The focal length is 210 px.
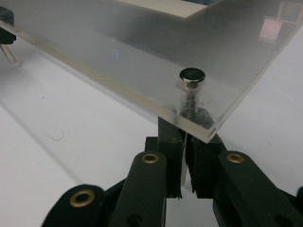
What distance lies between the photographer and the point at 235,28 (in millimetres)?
171

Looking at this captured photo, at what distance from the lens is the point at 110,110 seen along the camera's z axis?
0.17 m

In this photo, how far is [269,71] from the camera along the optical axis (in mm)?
156

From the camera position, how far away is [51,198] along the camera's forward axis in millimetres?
131

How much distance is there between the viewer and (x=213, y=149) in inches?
2.82

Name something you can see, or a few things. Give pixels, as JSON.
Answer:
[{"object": "sheet", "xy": [151, 46]}]

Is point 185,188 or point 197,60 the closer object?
point 185,188

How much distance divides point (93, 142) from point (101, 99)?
40 mm

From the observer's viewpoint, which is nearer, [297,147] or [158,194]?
[158,194]

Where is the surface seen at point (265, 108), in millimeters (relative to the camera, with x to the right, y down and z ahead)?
(79, -4, 138)

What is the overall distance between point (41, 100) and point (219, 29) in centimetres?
16.6

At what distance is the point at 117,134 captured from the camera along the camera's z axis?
149mm

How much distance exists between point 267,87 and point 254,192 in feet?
0.39

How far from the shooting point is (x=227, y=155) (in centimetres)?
6.9

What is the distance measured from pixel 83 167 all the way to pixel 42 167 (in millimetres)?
31

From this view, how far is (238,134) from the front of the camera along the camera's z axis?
13.1cm

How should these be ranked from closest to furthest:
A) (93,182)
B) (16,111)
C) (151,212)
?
1. (151,212)
2. (93,182)
3. (16,111)

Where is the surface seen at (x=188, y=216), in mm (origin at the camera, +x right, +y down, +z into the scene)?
(20, 56, 109)
